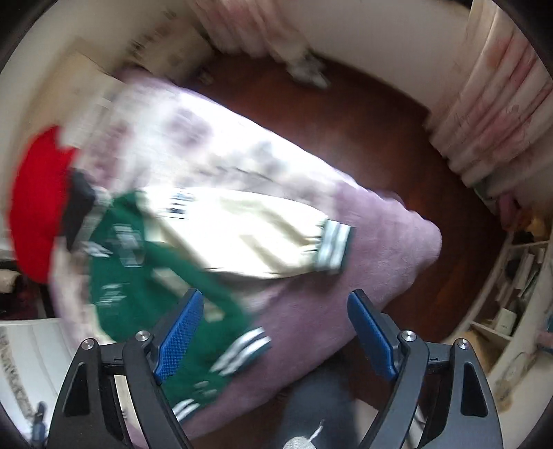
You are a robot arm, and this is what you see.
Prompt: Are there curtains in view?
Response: Yes, there are pink and white curtains.

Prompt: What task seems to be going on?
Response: Handling or folding clothes

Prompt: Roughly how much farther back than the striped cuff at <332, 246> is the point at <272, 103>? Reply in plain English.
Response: The depth of the point at <272, 103> exceeds that of the striped cuff at <332, 246> by 27.2 inches.

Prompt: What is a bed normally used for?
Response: Sleeping or resting

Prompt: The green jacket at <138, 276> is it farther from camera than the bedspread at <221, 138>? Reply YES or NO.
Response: NO

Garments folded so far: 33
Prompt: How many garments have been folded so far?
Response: 33 garments

